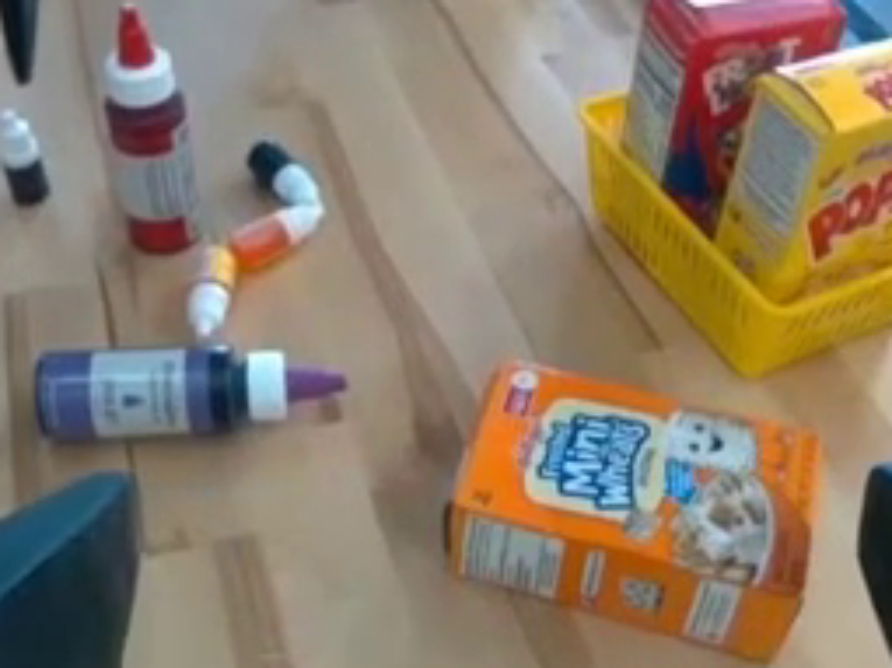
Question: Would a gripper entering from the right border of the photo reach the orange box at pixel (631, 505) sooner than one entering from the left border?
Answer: yes

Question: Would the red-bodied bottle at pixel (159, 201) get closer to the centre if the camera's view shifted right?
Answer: no

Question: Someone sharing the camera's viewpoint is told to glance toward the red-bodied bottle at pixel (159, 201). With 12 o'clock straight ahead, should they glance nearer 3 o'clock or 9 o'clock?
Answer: 9 o'clock

